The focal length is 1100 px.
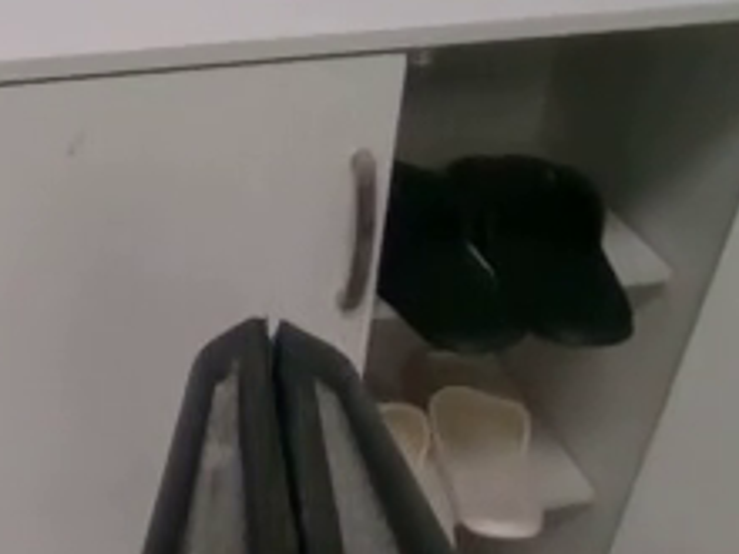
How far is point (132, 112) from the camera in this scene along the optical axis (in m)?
0.461

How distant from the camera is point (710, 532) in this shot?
29.23 inches

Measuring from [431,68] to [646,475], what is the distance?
0.316m

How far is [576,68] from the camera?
0.829 meters

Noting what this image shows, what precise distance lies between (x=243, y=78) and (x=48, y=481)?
0.232 meters

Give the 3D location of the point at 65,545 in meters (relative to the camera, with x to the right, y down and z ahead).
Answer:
(-0.167, 0.147, 0.582)

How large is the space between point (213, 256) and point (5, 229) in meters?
0.099

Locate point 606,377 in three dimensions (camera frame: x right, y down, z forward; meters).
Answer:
(0.163, 0.073, 0.817)

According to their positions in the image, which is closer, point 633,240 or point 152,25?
point 152,25

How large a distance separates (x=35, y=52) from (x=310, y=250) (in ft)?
0.542

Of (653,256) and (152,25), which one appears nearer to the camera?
(152,25)

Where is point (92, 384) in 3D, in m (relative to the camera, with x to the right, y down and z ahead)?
(-0.136, 0.052, 0.528)

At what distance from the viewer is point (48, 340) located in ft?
1.652

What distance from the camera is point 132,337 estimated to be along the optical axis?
522 mm

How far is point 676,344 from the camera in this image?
28.77 inches

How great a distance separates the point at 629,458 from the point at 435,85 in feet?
0.969

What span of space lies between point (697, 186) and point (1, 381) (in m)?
0.425

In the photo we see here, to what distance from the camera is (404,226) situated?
0.717 metres

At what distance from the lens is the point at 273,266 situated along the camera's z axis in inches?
21.00

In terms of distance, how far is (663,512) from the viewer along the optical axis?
2.476ft

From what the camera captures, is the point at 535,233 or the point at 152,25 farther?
the point at 535,233
